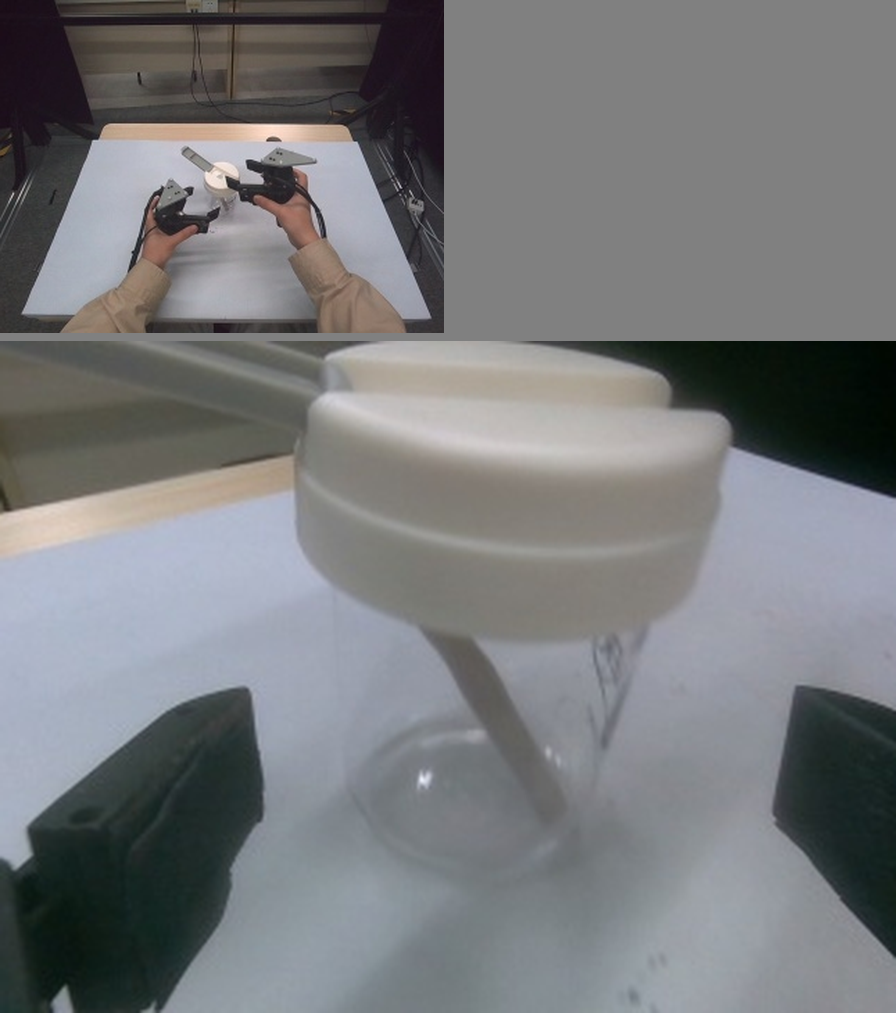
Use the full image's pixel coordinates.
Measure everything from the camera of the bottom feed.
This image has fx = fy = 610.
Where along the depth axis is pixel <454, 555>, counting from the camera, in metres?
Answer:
~0.092 m
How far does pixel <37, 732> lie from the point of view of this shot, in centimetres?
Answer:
~19.3 cm
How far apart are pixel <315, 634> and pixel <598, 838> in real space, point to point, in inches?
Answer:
~5.3 in
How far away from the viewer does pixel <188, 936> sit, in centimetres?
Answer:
~7.2 cm
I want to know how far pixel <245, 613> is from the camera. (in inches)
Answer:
~9.9 in
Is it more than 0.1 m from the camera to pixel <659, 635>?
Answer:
Yep
